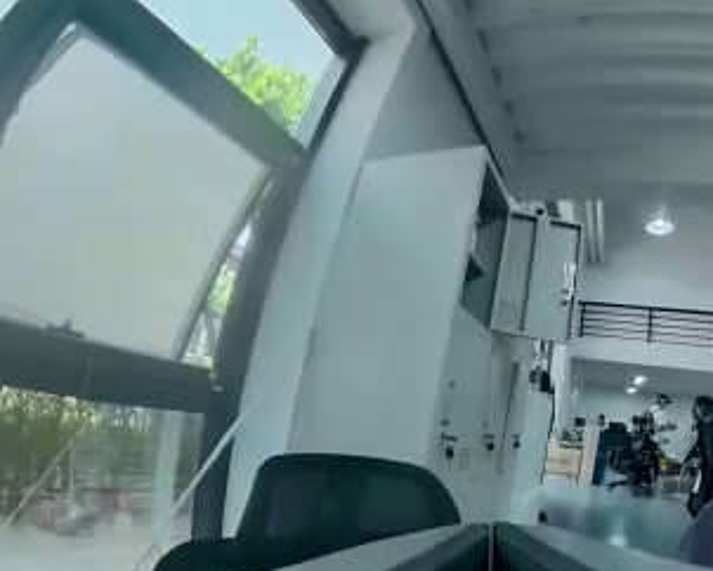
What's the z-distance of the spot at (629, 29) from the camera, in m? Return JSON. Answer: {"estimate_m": 1.266}
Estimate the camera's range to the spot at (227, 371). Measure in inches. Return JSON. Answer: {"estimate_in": 47.2}
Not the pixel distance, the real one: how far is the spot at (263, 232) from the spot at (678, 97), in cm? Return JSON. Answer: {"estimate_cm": 226.7}
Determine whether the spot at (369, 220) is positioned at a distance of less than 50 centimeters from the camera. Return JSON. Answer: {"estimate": false}
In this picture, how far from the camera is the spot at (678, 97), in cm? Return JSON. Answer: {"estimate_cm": 142.3}
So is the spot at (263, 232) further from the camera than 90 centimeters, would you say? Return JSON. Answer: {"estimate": true}
